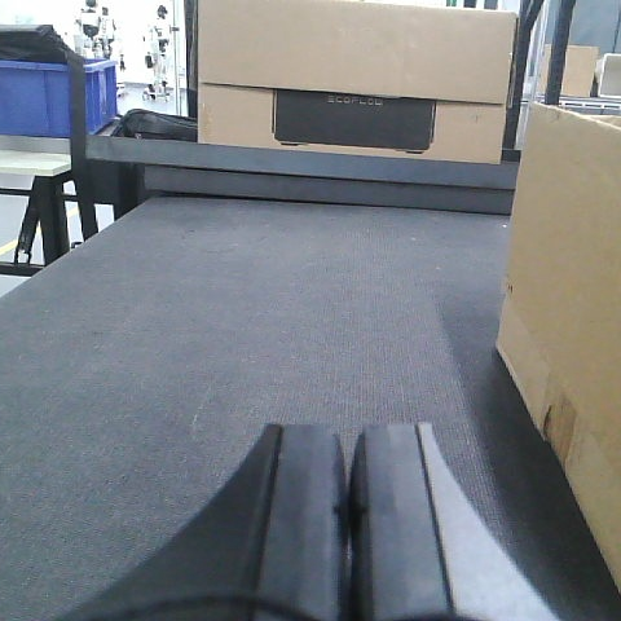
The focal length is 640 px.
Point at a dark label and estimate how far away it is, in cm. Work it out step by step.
Position in the image: (355, 122)
Edges: (275, 115), (432, 126)
Apparent span = √((432 - 275)² + (126 - 115)²) = 157 px
Actual span ≈ 27.5 cm
Distance from the camera = focal length · actual span / apparent span = 640 · 27.5 / 157 = 112.1 cm
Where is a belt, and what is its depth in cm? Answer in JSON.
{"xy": [223, 324], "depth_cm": 57.6}
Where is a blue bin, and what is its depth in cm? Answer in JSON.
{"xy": [29, 95], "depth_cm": 136.6}
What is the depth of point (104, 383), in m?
0.46
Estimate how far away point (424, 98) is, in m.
1.10
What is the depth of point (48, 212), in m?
1.46
